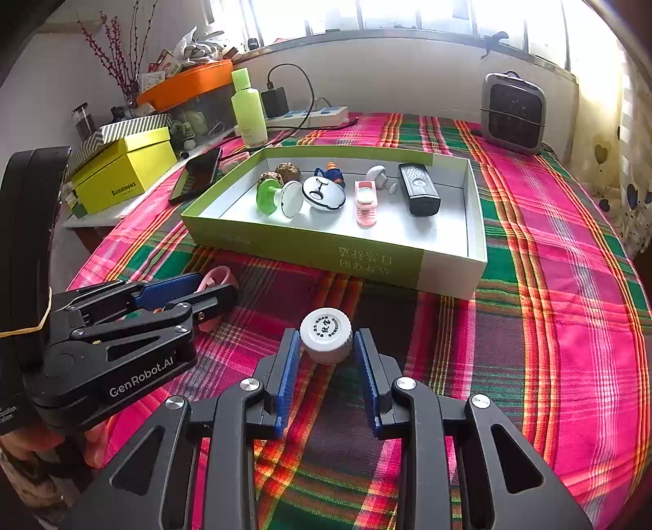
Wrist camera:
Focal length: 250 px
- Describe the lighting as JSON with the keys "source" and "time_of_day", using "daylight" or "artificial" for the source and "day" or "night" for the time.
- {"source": "daylight", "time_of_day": "day"}
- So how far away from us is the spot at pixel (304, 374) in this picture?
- The camera is 130 mm from the spot at pixel (304, 374).
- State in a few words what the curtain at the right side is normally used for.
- covering a window
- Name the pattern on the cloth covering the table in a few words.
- multicoloured plaid
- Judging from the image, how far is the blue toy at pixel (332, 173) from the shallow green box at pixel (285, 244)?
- It comes to 111 mm.
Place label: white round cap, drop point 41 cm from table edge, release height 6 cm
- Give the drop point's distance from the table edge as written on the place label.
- 41 cm
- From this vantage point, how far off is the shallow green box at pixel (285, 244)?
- Looks like 171 mm.
